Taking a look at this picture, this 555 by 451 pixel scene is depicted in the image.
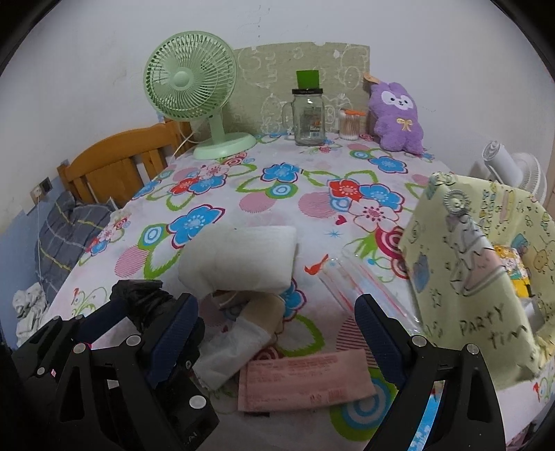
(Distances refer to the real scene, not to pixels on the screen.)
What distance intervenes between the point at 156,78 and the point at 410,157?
1.941ft

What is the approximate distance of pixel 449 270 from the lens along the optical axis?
0.10m

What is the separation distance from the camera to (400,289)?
6.68 inches

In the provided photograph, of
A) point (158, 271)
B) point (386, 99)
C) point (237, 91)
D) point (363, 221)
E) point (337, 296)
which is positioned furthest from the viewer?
point (237, 91)

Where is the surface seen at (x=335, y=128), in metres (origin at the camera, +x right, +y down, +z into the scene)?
(0.174, -0.319, 0.551)

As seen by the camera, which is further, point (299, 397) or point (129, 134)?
point (129, 134)

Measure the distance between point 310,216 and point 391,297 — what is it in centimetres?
13.9

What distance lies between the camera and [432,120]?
456 millimetres

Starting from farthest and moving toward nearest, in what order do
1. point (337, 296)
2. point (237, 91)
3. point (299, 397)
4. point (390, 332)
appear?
point (237, 91) → point (337, 296) → point (299, 397) → point (390, 332)

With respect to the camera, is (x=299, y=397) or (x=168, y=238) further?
(x=168, y=238)

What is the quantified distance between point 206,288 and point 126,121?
80.8 centimetres

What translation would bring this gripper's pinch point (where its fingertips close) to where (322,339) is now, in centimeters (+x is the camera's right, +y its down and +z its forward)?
(3.5, 4.2, 2.0)

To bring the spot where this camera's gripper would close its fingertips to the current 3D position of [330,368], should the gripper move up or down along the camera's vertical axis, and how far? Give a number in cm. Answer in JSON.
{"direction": "down", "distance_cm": 5.3}

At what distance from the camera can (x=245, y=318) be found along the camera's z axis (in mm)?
149

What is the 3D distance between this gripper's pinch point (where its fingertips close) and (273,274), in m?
0.02

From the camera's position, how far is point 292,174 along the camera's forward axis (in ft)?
1.17

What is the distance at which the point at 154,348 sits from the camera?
6.5 cm

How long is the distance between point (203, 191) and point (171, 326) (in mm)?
303

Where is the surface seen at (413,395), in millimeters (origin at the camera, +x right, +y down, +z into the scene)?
(42, 47, 41)

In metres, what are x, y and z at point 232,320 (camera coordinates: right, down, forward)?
(-0.037, 0.070, 0.169)

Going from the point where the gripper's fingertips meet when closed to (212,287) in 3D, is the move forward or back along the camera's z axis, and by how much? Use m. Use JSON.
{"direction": "forward", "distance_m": 0.024}

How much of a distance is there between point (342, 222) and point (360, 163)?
19.8 cm

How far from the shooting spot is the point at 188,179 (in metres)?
0.40

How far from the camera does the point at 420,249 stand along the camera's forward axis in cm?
14.7

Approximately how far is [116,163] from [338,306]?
933 mm

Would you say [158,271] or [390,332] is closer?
[390,332]

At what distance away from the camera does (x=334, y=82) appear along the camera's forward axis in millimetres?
457
